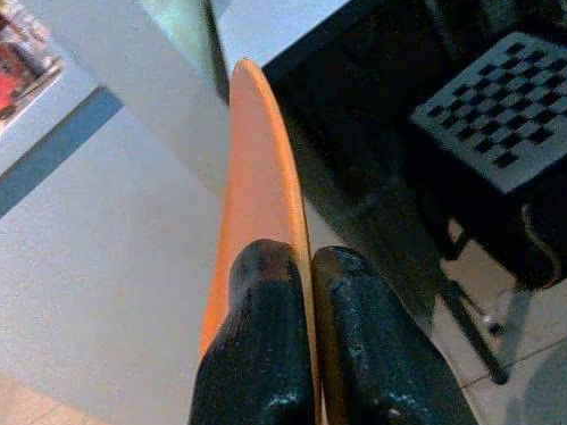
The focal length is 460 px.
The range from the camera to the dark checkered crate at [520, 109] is 86.6 centimeters.
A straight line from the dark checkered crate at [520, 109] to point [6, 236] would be 88.8 centimeters long.
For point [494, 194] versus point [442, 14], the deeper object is point [442, 14].
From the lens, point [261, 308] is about 7.1 centimeters away.
